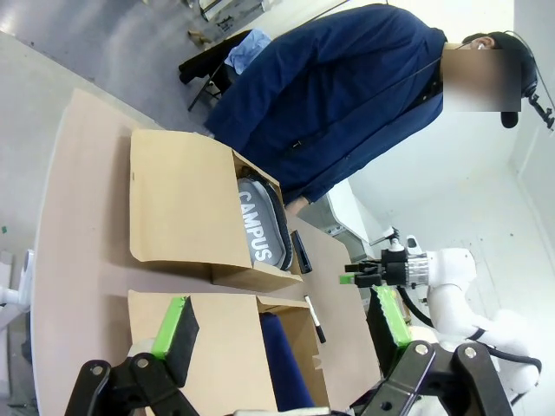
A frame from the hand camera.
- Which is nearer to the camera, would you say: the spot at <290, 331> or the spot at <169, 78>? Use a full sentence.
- Depth-wise, of the spot at <290, 331> and the spot at <169, 78>, the nearer is the spot at <290, 331>.
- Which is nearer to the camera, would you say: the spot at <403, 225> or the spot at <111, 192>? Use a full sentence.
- Depth-wise, of the spot at <403, 225> and the spot at <111, 192>, the nearer is the spot at <111, 192>.
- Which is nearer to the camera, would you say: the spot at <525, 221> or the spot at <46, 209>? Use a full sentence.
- Depth-wise, of the spot at <525, 221> and the spot at <46, 209>, the nearer is the spot at <46, 209>.
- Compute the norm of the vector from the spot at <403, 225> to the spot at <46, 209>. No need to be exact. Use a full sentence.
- distance from the spot at <403, 225> to the spot at <46, 209> is roughly 370 centimeters
